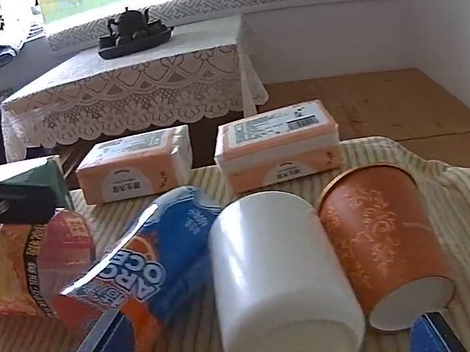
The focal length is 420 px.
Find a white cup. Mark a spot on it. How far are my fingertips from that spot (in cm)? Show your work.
Where the fingertips would meet: at (273, 317), depth: about 12.9 cm
White cup: at (293, 325), depth: about 18.7 cm
Ahead = object depth - fingertip depth = 18.7 - 12.9 = 5.8 cm
Right of the fingertips: about 0.9 cm
Down from the fingertips: about 2.1 cm
Total distance = sqrt(ahead^2 + right^2 + down^2) = sqrt(5.8^2 + 0.9^2 + 2.1^2) = 6.2 cm
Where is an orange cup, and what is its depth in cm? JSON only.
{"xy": [372, 214], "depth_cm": 23.9}
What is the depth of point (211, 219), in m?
0.284
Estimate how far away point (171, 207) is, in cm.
27.6
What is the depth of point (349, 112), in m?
1.421
